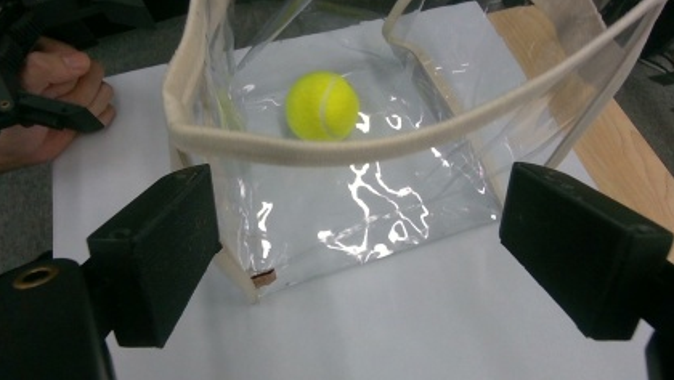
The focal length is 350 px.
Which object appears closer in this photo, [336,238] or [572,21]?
[572,21]

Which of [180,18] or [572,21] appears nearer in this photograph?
[572,21]

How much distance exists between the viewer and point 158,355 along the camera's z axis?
0.273 meters

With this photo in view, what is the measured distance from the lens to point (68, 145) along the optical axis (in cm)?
33.5

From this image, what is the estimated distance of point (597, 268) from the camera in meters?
0.069

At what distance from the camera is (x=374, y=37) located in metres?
0.392

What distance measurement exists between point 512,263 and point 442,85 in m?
0.193

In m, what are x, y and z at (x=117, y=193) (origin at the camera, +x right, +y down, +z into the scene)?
(-0.205, 0.003, 0.324)

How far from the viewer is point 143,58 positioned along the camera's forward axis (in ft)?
3.733

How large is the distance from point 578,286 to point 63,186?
39.9 cm

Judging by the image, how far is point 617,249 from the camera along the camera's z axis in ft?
0.212

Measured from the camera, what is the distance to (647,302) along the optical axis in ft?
0.218

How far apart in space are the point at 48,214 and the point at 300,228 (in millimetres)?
1087

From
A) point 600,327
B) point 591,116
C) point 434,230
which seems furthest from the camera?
point 434,230

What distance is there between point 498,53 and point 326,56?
0.197 meters

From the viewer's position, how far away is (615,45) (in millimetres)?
186

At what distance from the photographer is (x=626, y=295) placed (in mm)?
67

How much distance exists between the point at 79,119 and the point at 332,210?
0.660 feet

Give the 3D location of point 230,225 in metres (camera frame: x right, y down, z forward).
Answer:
(-0.095, 0.031, 0.310)

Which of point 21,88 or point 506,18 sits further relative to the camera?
point 506,18

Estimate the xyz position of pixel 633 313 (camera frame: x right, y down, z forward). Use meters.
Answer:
(0.058, 0.024, 0.068)

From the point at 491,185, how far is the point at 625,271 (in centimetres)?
28.4

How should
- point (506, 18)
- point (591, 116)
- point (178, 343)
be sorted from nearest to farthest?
point (591, 116) < point (178, 343) < point (506, 18)
